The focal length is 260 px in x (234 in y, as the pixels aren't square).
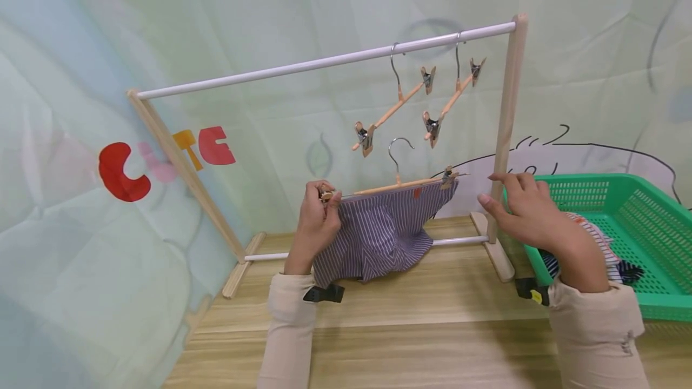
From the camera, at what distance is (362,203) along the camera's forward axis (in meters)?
0.453

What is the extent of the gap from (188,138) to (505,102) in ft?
1.996

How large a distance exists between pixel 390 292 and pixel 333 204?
253 millimetres

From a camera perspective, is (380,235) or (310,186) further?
(380,235)

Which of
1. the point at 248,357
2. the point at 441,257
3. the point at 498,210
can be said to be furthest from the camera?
the point at 441,257

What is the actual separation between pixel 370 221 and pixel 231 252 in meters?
0.376

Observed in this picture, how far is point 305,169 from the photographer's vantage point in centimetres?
62.2

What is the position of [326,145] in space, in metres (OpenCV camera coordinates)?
(-0.067, -0.122, 0.593)

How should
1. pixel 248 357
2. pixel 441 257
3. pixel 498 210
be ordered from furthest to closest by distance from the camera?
1. pixel 441 257
2. pixel 248 357
3. pixel 498 210

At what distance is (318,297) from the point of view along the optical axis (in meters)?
0.375

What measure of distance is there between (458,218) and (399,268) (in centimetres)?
25.1

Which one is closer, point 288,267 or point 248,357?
point 288,267

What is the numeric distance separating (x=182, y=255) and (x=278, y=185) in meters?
0.255

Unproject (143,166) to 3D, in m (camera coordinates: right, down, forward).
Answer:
(-0.363, -0.054, 0.449)

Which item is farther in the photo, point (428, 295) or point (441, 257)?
point (441, 257)

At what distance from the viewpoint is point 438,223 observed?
67.3 centimetres

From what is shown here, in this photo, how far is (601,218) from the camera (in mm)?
595

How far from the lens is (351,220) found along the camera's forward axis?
1.510 ft

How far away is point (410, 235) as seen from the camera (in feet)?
1.887

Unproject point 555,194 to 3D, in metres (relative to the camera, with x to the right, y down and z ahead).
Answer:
(0.456, -0.001, 0.605)

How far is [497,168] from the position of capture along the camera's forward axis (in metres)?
0.475

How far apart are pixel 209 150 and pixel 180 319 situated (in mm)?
383

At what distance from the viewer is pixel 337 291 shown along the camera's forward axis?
1.334ft
